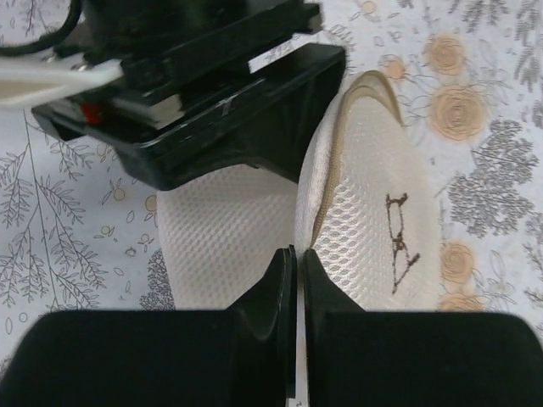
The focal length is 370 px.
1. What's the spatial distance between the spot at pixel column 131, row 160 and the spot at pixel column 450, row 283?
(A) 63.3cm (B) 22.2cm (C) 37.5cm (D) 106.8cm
(B)
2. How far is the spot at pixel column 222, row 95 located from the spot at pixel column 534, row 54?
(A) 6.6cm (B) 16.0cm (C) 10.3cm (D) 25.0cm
(D)
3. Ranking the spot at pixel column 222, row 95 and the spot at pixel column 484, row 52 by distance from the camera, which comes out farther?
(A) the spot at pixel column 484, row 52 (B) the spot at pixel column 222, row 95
(A)
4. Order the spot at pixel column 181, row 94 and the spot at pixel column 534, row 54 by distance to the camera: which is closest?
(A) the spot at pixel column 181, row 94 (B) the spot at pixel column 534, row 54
(A)
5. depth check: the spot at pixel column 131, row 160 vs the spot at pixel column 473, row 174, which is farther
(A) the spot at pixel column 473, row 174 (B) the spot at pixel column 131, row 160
(A)
